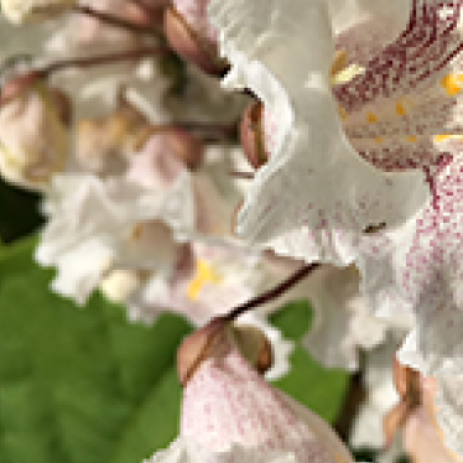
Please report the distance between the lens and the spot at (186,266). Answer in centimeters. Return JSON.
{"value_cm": 18.7}

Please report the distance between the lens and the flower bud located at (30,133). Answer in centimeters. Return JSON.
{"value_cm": 18.5}

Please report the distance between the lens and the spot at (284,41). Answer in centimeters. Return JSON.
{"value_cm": 13.0}

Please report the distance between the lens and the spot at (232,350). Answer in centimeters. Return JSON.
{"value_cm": 16.1}

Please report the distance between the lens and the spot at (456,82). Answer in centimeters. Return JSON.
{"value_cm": 15.1}

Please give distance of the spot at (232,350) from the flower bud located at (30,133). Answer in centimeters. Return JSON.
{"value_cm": 4.3}

